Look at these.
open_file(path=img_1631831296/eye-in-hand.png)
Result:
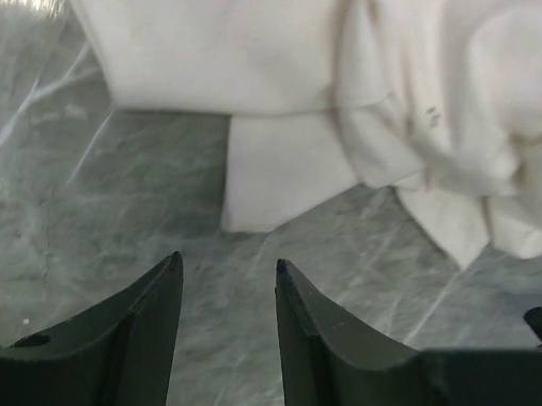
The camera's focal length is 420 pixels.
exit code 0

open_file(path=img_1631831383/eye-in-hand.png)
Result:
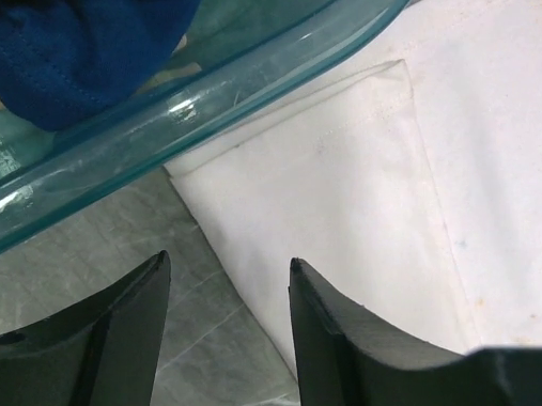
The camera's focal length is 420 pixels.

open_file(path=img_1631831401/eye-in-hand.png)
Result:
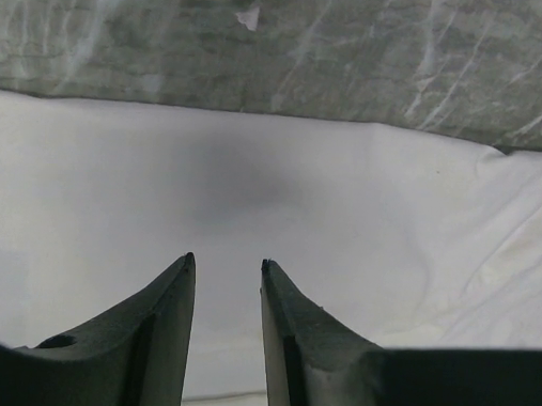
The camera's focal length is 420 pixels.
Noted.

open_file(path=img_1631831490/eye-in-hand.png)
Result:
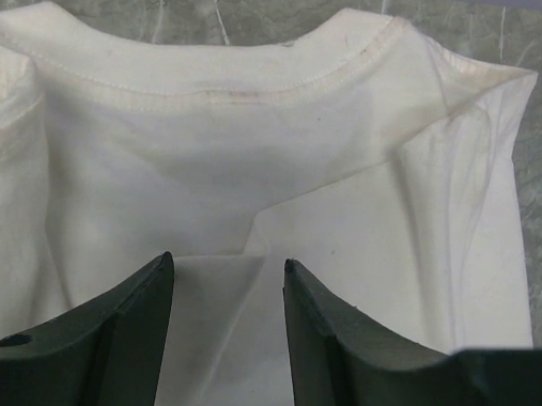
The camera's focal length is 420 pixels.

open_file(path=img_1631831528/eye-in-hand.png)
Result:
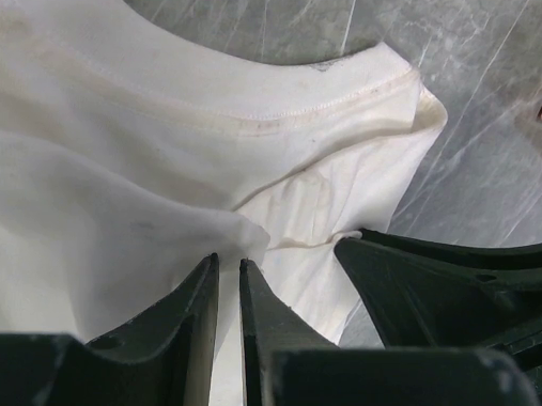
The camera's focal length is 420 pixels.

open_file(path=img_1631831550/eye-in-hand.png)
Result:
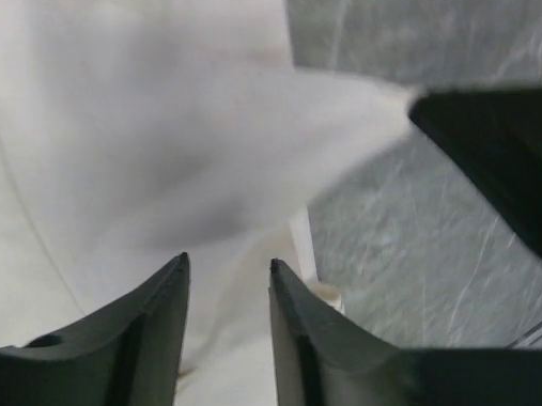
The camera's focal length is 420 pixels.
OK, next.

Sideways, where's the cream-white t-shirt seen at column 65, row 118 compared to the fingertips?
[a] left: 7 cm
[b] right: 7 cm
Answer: [a]
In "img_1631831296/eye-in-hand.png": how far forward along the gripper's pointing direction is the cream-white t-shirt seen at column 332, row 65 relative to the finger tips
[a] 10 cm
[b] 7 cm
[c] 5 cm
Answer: [a]
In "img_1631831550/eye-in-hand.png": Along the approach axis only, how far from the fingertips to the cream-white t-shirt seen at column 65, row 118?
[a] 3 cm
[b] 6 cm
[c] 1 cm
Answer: [b]
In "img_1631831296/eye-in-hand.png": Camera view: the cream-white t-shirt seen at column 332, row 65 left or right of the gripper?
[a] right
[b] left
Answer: [a]
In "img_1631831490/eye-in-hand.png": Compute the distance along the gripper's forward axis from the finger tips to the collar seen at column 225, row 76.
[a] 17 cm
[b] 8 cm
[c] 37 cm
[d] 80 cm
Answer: [b]
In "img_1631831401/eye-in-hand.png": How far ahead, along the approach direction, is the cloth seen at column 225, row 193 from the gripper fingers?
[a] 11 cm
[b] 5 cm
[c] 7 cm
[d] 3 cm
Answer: [b]
